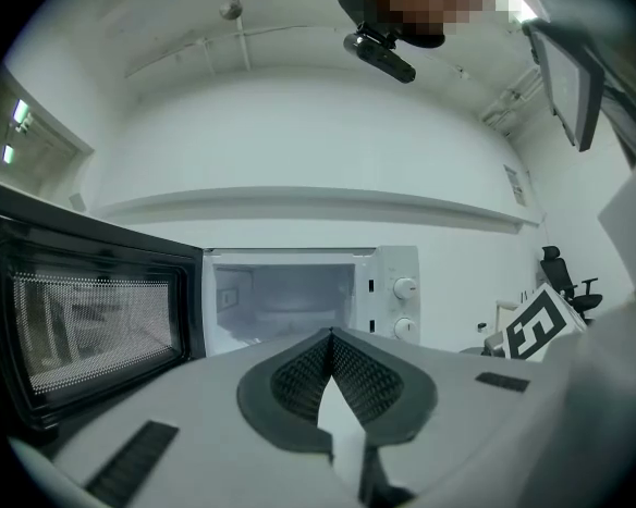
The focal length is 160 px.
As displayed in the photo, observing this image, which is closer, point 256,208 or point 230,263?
point 230,263

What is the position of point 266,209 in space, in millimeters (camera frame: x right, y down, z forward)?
(-334, -287, 1017)

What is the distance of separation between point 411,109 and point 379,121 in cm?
47.9

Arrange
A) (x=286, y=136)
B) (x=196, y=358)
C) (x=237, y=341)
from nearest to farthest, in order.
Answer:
(x=196, y=358)
(x=237, y=341)
(x=286, y=136)

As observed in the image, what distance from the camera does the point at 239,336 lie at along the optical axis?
1.178ft

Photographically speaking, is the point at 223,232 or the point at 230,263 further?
the point at 223,232

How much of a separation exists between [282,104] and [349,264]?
4.562 ft

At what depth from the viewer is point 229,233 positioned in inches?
38.72

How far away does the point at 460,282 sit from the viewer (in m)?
1.028

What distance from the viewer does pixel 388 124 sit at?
1.020 metres

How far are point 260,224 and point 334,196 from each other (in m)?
0.502

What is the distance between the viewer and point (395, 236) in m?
1.042

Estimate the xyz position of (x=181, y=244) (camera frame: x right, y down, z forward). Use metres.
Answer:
(-0.214, -0.015, 0.218)

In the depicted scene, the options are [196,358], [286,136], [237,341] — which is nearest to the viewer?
[196,358]

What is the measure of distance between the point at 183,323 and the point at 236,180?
912 mm

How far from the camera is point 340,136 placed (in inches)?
38.31

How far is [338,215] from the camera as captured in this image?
1039 millimetres

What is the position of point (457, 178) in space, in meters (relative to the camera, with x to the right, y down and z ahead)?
(1.124, -0.610, 0.999)

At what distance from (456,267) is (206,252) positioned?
150.3 centimetres

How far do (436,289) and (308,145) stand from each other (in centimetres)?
133.5

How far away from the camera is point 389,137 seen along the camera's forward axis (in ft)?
3.282

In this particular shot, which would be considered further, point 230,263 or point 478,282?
point 478,282

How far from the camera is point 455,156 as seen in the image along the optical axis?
1034mm
